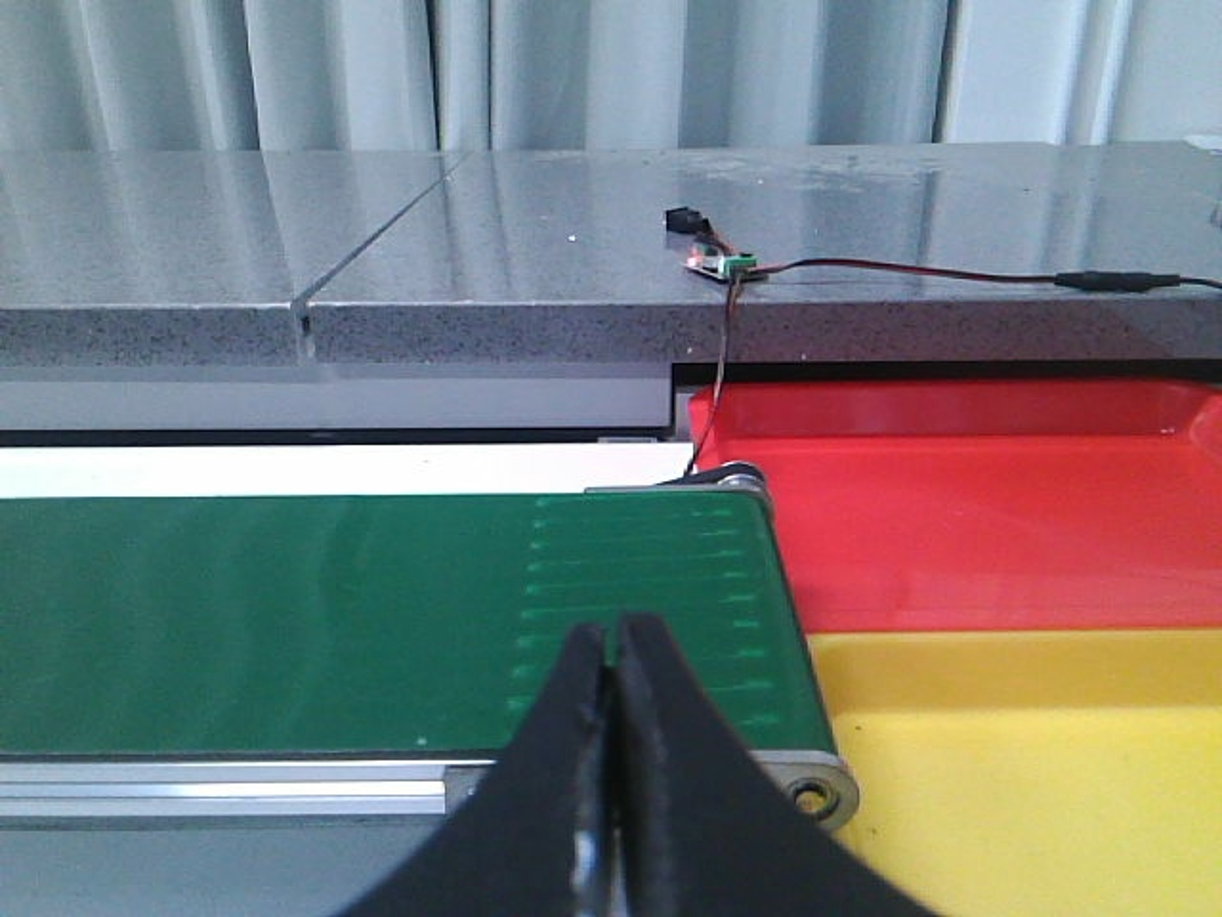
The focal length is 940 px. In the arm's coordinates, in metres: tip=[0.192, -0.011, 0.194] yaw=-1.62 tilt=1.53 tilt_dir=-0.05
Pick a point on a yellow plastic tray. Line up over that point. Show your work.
Yellow plastic tray: at (1037, 768)
Going straight down, the gripper lands: below the picture
Error right in the picture ≈ 0.152 m
Error up in the picture ≈ 0.176 m
Picture right, in the arm's axes = (cos(yaw), sin(yaw)) = (cos(-1.62), sin(-1.62)) = (-0.049, -0.999)
Picture up, in the arm's axes = (-sin(yaw), cos(yaw)) = (0.999, -0.049)
Move = error right × picture right + error up × picture up = 0.152 × (-0.049, -0.999) + 0.176 × (0.999, -0.049) = (0.168, -0.160) m
Goal = tip + move = (0.192, -0.011) + (0.168, -0.160) = (0.360, -0.171) m
Length of the move = √(0.168² + (-0.160)²) = 0.232 m
Lined up already (within 0.02 m)? 0.232 ≥ 0.02, so no
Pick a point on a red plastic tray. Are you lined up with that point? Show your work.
Red plastic tray: at (944, 505)
Going straight down, the gripper lands: below the picture
Error right in the picture ≈ 0.181 m
Error up in the picture ≈ 0.371 m
Picture right, in the arm's axes = (cos(yaw), sin(yaw)) = (cos(-1.62), sin(-1.62)) = (-0.049, -0.999)
Picture up, in the arm's axes = (-sin(yaw), cos(yaw)) = (0.999, -0.049)
Move = error right × picture right + error up × picture up = 0.181 × (-0.049, -0.999) + 0.371 × (0.999, -0.049) = (0.362, -0.199) m
Goal = tip + move = (0.192, -0.011) + (0.362, -0.199) = (0.554, -0.210) m
Length of the move = √(0.362² + (-0.199)²) = 0.413 m
Lined up (within 0.02 m)? 0.413 ≥ 0.02, so no
